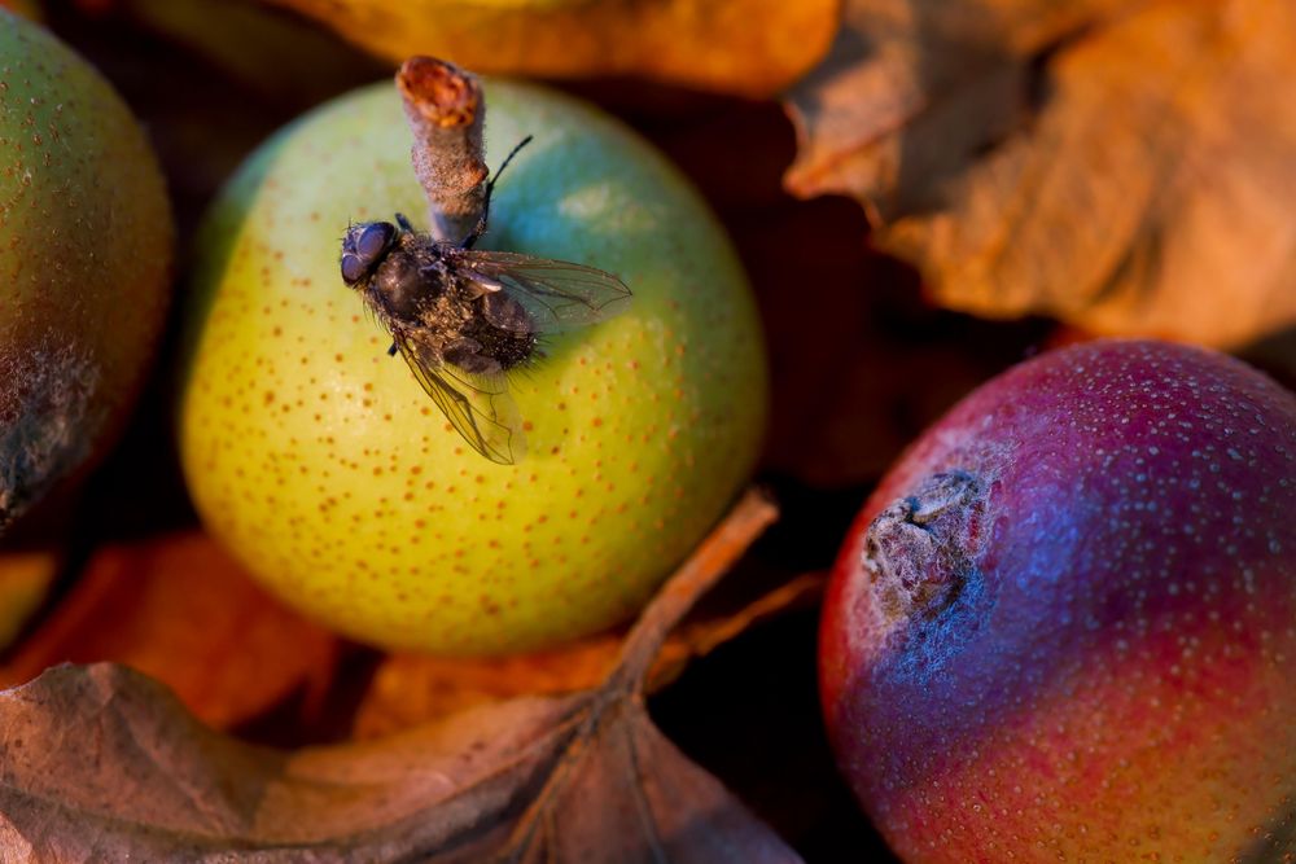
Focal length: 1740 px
<question>what is distance of the green apple @ [392, 454] to the camera
Tell me briefly.</question>
<answer>7.1 cm from the camera.</answer>
<question>How far away does the fly @ [471, 315] sit from the point where this was shot? Tell me briefly.</question>
<answer>6.9 cm.</answer>
<question>What is the depth value of the point at [44, 318]? Tell me briefly.</question>
<answer>Looks like 6.8 cm.</answer>
<question>How far away from the viewer does the point at [417, 362] sit? Tell me briefly.</question>
<answer>6.9 cm or so.</answer>
<question>what depth is the point at [284, 248] at
Tell me briefly.</question>
<answer>Estimated at 7.3 cm.</answer>
<question>How much distance lies between the point at [284, 248] and the green apple @ [392, 454], point to point? Tell me briefly.</question>
<answer>About 1.0 cm apart.</answer>
<question>What distance is the point at [793, 710] from the camera at? Tell me briefly.</question>
<answer>Roughly 8.5 cm from the viewpoint.</answer>
